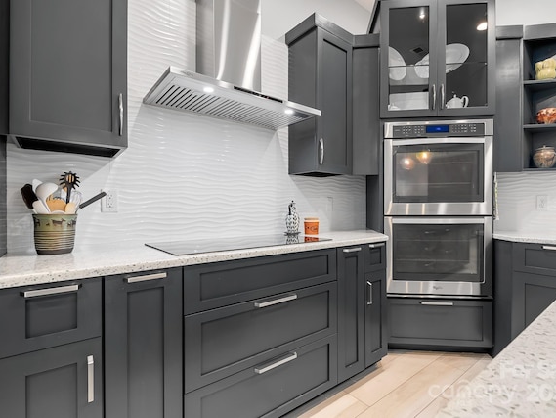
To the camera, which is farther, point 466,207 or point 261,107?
point 466,207

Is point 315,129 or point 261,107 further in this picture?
point 315,129

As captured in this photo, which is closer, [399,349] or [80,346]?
[80,346]

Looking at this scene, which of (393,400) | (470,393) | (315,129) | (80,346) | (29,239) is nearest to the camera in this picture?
(470,393)

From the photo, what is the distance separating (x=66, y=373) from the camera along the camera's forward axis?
3.67 feet

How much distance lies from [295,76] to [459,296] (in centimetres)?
212

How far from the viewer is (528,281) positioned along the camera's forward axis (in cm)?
224

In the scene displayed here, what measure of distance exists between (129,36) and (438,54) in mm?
2159

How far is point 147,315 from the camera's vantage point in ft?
4.18

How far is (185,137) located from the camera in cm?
203

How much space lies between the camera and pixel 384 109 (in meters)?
2.51

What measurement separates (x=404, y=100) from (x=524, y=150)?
43.4 inches

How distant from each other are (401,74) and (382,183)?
89cm

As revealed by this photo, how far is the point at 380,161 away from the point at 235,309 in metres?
1.68

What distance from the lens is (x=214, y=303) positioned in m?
1.45

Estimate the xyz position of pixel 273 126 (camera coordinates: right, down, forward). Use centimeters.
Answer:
(-3, -61, 239)

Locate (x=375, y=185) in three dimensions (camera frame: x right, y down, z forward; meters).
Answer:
(0.82, -0.20, 2.66)

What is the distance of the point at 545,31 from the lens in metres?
2.51

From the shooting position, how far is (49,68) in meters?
1.33

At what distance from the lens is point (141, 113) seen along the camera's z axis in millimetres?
1863

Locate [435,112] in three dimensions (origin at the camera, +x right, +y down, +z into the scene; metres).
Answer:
(1.22, -0.75, 2.45)

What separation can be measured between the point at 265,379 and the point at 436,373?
132 cm

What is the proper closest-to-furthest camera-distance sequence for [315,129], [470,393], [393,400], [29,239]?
[470,393]
[29,239]
[393,400]
[315,129]
